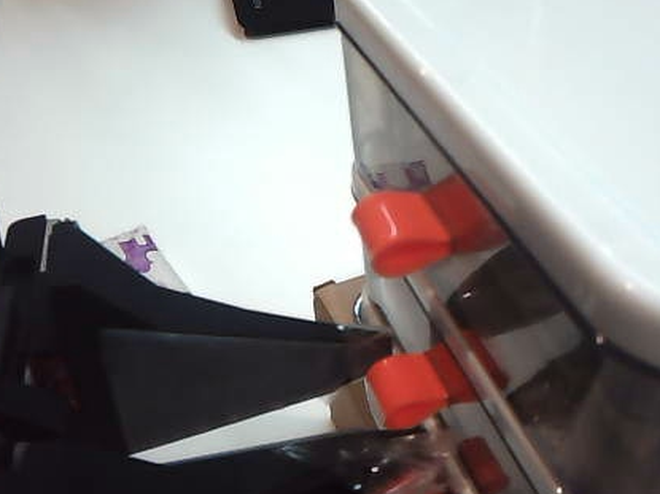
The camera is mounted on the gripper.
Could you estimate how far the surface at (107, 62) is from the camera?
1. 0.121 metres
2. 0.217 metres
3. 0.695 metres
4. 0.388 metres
3
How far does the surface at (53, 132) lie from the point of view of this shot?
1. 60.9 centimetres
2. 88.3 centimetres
1
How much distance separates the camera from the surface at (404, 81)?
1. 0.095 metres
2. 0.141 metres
2
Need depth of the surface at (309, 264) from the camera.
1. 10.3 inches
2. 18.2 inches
2
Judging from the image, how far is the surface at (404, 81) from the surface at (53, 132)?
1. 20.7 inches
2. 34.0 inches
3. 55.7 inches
1
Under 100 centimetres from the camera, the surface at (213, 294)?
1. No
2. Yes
2
